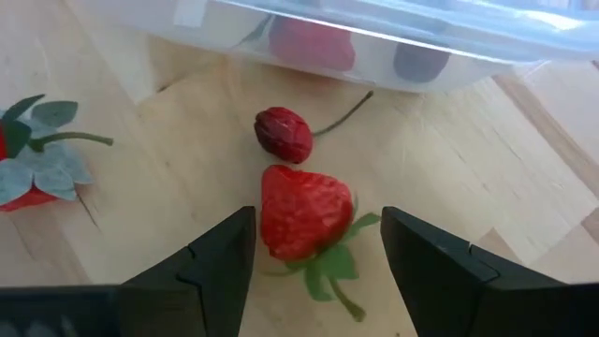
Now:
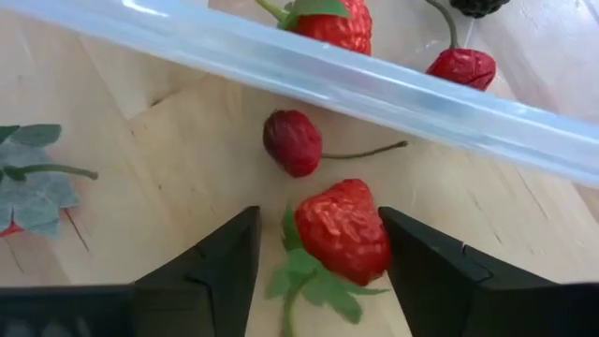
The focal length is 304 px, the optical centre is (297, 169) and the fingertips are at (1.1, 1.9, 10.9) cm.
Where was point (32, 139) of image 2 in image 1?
[49, 119]
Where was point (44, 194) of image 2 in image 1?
[60, 166]
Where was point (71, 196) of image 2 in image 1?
[83, 174]
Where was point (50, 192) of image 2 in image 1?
[65, 166]
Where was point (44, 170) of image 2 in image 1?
[63, 139]
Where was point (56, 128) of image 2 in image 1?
[73, 107]
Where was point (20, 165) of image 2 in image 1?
[39, 136]
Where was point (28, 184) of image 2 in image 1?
[46, 156]
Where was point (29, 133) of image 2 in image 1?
[48, 112]
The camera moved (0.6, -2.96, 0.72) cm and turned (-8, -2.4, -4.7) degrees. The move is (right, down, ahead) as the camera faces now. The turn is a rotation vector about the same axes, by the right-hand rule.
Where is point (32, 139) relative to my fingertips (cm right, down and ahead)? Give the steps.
Same point in image 1: (49, 119)
Lens distortion: small
Corrected for the turn = (49, 119) rotated by (8, 2.4, 4.7) degrees = (67, 56)
Disparity in y = 56 - 139 = -83 px
Pixels from centre = 56 - 169 = -113 px
Depth = (focal length · move down - pixels from centre · move ahead) / disparity = (304 · (-2.96) - (-113) · 0.72) / (-83) = (-899.84 - (-81.36)) / (-83) = -818.48 / (-83) = 9.9 cm
Right of the camera ≈ -8.8 cm
Down from the camera ≈ -1.0 cm
Offset = (right, down, depth) - fingertips = (-8.8, -1.0, 9.9) - (1.1, 1.9, 10.9) = (-9.9, -2.9, -1.0) cm
If I closed now, would that point be between the fingertips? no
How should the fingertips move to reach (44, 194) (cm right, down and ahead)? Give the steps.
Same point in image 1: (60, 166)
Lens distortion: small
Corrected for the turn = (60, 166) rotated by (8, 2.4, 4.7) degrees = (79, 105)
Disparity in y = 105 - 194 = -89 px
Pixels from centre = 105 - 169 = -64 px
Depth = (focal length · move down - pixels from centre · move ahead) / disparity = (304 · (-2.96) - (-64) · 0.72) / (-89) = (-899.84 - (-46.08)) / (-89) = -853.76 / (-89) = 9.6 cm
Right of the camera = (x - centre x) · depth / focal length = (44 - 297) · 9.6 / 304 = -8.0 cm
Down from the camera = (y - centre y) · depth / focal length = (194 - 169) · 9.6 / 304 = 0.8 cm
Offset = (right, down, depth) - fingertips = (-8.0, 0.8, 9.6) - (1.1, 1.9, 10.9) = (-9.1, -1.1, -1.3) cm
If I closed now, would that point be between the fingertips? no
